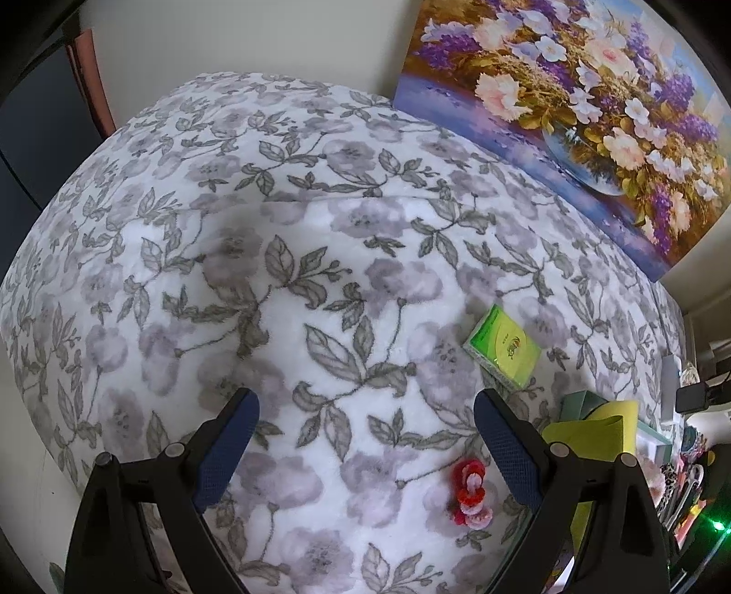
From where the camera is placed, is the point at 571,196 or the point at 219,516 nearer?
the point at 219,516

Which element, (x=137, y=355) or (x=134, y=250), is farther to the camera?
(x=134, y=250)

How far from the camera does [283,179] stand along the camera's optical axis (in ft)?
0.936

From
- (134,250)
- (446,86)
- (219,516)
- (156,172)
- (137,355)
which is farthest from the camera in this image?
(446,86)

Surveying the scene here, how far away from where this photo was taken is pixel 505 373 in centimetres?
20.4

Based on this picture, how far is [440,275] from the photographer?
25.8 cm

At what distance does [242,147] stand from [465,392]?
1.235 feet

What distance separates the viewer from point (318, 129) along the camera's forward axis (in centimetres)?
33.3

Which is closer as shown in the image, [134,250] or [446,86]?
[134,250]

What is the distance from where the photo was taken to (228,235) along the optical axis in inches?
9.59

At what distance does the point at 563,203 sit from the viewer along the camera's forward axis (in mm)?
349

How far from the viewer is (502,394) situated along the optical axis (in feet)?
0.712

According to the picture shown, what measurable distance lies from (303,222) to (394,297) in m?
0.112

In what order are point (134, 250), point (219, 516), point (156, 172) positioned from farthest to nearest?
point (156, 172)
point (134, 250)
point (219, 516)

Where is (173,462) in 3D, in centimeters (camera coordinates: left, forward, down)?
(5.6, 5.7, 4.7)

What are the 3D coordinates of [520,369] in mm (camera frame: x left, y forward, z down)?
(-129, 204, 58)

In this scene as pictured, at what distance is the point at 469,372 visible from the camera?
22.3 centimetres

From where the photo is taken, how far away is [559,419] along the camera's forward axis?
211 mm

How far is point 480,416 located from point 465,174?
1.056ft

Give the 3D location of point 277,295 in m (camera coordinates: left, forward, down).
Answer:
(0.073, 0.229, -0.001)

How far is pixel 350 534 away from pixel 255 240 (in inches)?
10.39

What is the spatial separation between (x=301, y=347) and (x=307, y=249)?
9.0cm

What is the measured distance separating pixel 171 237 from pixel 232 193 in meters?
0.081
